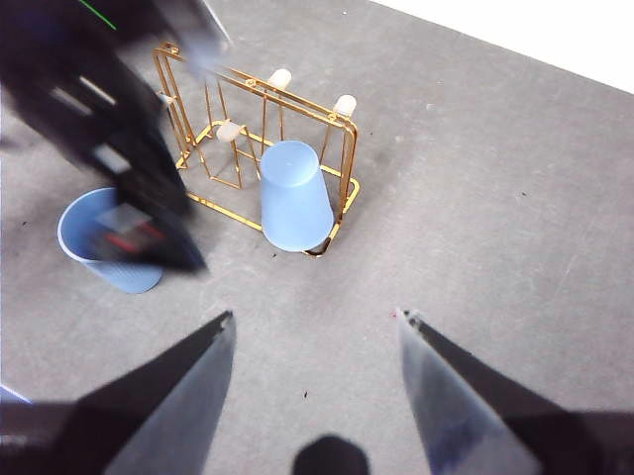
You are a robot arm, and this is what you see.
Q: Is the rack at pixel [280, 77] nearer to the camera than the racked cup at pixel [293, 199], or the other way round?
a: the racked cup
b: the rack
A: a
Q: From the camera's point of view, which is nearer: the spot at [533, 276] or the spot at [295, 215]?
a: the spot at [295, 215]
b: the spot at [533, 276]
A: a
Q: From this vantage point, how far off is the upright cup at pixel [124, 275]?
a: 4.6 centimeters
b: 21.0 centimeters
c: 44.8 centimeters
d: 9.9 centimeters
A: c
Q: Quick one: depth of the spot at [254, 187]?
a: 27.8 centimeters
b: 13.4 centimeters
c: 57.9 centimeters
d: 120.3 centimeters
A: c
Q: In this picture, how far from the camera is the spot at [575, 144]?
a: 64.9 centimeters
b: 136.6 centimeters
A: a
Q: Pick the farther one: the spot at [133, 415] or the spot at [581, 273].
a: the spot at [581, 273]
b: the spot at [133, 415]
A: a
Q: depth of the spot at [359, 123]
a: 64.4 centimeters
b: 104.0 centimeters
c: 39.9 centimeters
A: a
